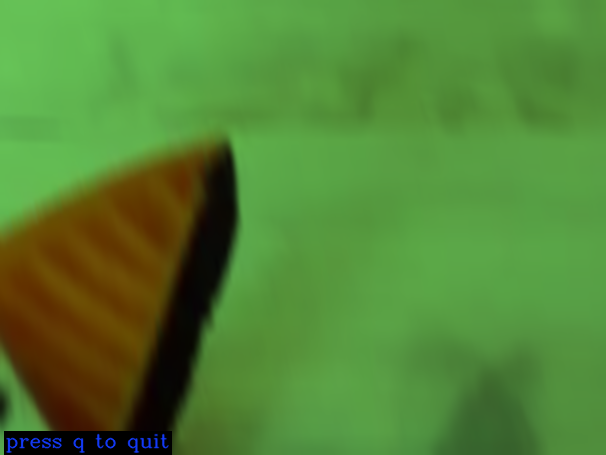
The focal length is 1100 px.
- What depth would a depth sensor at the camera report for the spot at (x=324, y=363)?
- Roughly 437 millimeters from the viewpoint.
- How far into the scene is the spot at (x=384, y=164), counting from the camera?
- Maybe 457 millimeters.
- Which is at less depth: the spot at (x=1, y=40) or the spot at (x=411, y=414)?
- The spot at (x=411, y=414), it seems.
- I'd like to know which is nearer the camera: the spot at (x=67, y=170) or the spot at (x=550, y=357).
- The spot at (x=550, y=357), it seems.
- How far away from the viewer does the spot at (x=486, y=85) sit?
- Depth: 458 millimeters.
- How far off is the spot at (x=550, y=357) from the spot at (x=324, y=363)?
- It comes to 87 millimeters.
